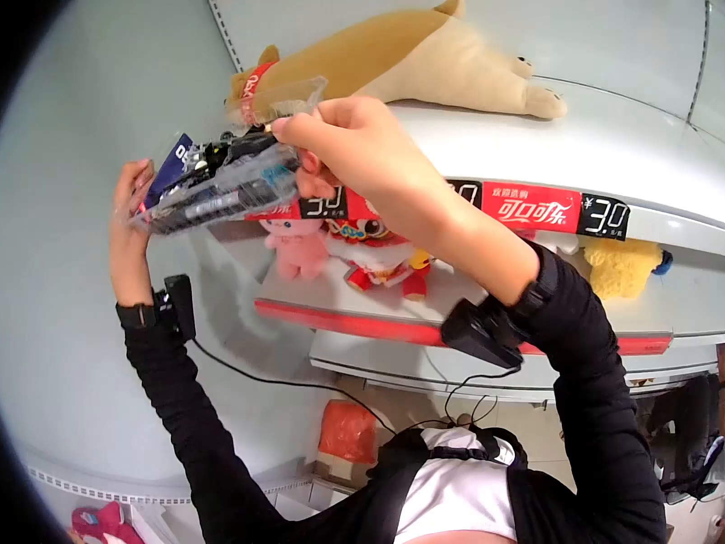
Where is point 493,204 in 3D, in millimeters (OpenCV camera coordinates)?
(97, -51, 186)

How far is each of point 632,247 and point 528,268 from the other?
1.104ft

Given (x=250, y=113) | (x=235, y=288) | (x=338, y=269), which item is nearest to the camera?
(x=250, y=113)

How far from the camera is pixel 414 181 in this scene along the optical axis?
0.13m

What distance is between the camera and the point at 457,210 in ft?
0.44

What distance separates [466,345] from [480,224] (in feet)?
0.30

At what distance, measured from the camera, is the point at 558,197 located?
0.16 meters

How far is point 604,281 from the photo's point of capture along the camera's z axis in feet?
1.11

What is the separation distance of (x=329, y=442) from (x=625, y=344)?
1339 mm

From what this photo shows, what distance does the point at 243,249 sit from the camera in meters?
0.58

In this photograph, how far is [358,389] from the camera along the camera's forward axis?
128.7cm

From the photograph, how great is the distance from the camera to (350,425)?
1.27 meters

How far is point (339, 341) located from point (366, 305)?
31.6 centimetres

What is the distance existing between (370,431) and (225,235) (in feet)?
3.79

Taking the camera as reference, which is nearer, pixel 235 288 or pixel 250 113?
pixel 250 113

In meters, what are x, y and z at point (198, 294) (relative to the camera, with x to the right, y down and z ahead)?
(-0.472, 0.065, 0.691)

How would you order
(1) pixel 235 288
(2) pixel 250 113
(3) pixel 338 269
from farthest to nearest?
(1) pixel 235 288
(3) pixel 338 269
(2) pixel 250 113

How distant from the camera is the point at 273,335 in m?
0.95

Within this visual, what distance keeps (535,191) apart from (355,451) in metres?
1.37

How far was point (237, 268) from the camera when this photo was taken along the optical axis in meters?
0.61

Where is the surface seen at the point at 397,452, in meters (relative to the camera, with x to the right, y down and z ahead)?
(0.063, 0.385, 0.501)

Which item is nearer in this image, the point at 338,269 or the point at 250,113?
the point at 250,113
